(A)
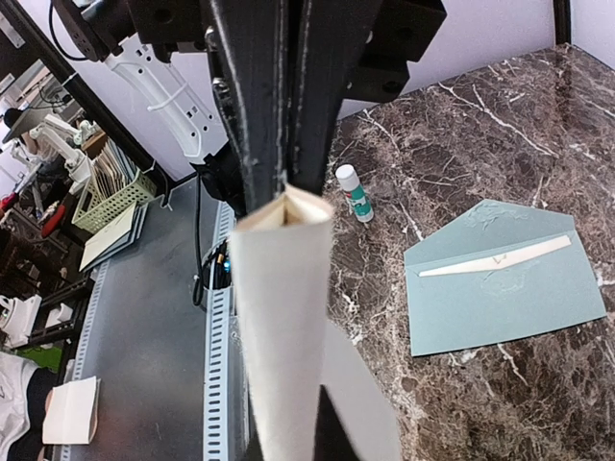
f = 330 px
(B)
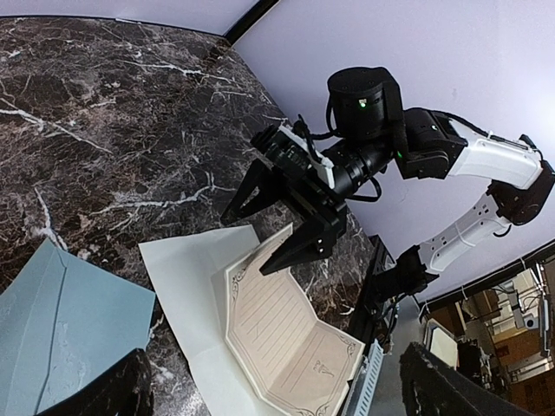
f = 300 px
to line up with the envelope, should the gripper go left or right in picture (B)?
Left.

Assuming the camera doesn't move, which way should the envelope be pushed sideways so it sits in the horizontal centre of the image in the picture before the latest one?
Left.

